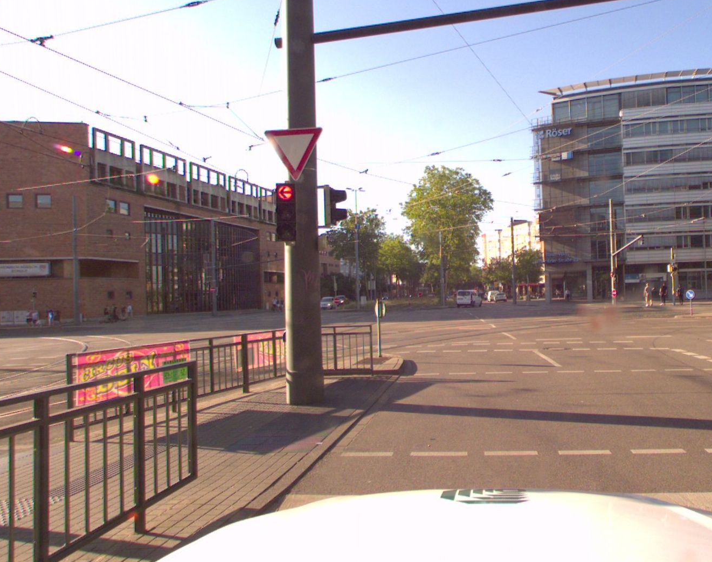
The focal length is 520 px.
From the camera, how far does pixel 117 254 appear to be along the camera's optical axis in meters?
64.9

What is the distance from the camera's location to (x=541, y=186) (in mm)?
60135

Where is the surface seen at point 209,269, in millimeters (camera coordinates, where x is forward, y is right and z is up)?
(67174, -16066, 1280)

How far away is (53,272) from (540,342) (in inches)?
2644

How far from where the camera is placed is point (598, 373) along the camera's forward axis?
897 cm

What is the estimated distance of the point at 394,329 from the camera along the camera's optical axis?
24486 mm

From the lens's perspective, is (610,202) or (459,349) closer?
(459,349)

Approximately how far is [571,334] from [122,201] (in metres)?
59.3

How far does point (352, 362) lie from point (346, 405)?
3889 millimetres

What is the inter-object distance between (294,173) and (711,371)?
26.3 feet

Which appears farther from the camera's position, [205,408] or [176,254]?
[176,254]

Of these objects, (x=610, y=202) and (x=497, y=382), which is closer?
(x=497, y=382)

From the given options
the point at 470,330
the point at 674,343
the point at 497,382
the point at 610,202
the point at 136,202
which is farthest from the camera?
the point at 136,202

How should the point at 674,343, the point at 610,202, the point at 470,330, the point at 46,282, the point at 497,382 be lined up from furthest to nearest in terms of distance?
the point at 46,282 > the point at 610,202 > the point at 470,330 > the point at 674,343 > the point at 497,382

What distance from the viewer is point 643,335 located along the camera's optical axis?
15451mm

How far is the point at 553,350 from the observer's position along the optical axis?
42.5ft

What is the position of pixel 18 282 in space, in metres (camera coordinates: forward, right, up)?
(61.55, -32.19, -0.25)

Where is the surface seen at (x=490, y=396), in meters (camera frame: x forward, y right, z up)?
(7.52, 2.04, -1.70)

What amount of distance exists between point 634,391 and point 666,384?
0.75m

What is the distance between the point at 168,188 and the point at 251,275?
16731 mm

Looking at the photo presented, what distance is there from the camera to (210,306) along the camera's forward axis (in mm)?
74064

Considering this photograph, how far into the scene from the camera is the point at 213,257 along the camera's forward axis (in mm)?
66648

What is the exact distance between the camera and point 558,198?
6005cm
